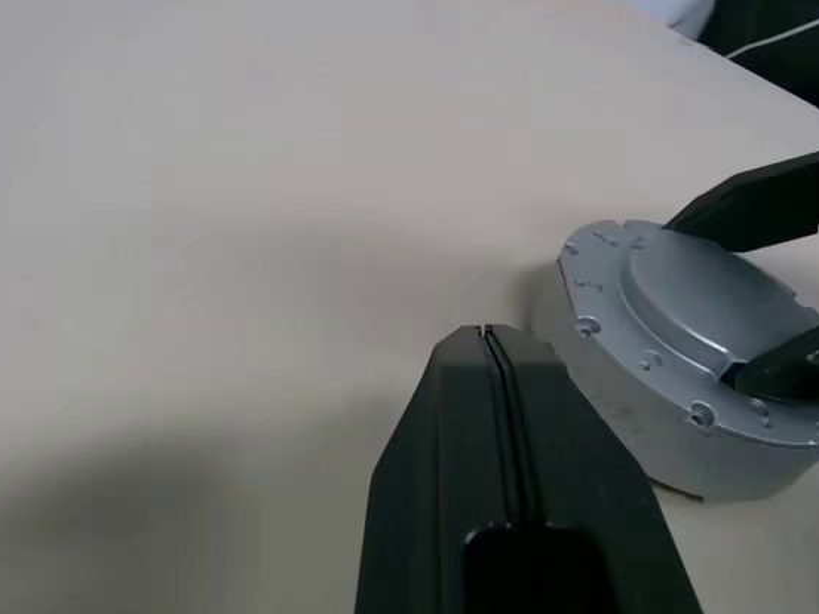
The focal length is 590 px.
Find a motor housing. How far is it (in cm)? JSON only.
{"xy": [659, 436], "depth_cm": 14.8}
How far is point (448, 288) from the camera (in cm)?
18.8
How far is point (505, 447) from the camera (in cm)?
6.5
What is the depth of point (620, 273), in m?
0.175
